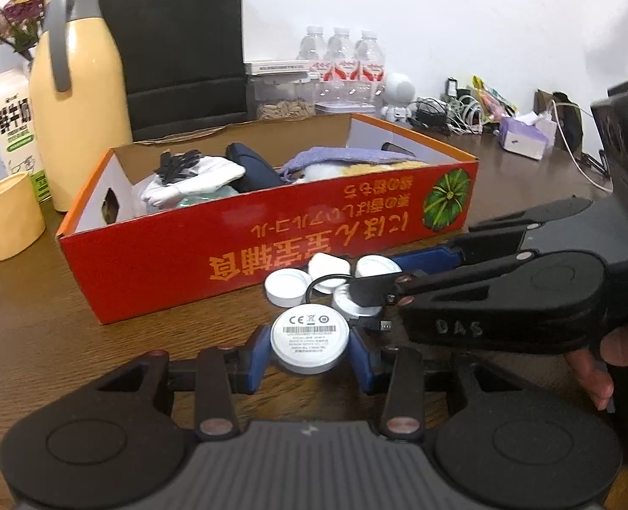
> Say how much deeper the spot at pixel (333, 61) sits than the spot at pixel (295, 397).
~16 inches
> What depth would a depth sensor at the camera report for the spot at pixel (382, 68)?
~23 inches
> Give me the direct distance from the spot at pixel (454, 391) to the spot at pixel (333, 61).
~25 inches
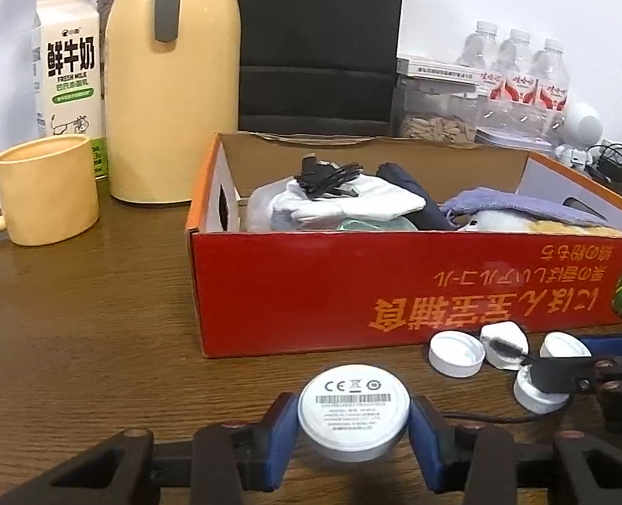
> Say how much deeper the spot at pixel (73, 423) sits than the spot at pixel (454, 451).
~3 inches
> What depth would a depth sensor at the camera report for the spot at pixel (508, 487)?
~3 inches
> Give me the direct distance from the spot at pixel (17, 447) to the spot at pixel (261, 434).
~5 inches
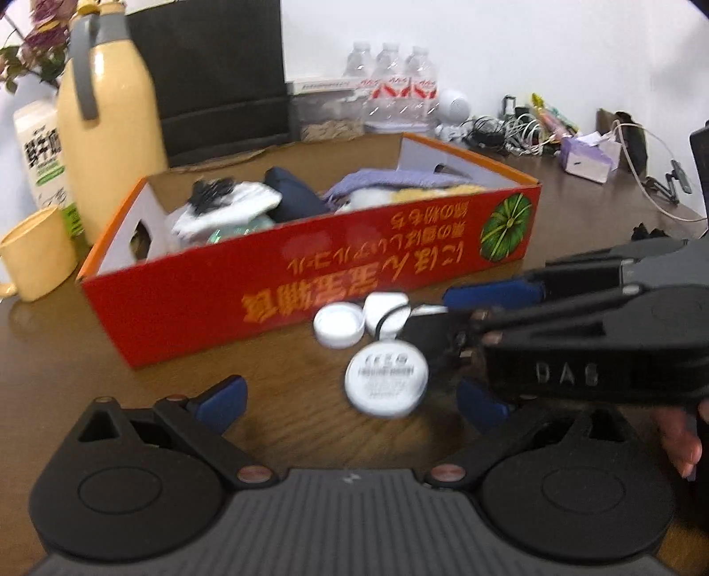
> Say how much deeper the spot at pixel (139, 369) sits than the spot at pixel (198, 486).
~5 inches
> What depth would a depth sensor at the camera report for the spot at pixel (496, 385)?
~4 inches
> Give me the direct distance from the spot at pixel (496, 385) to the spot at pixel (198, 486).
~4 inches
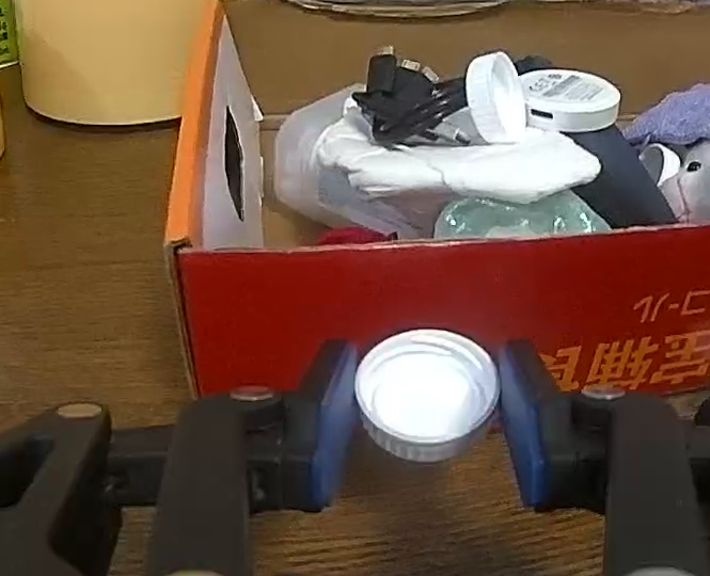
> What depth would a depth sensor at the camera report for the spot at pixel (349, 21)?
~15 inches
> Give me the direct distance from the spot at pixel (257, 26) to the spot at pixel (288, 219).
~4 inches
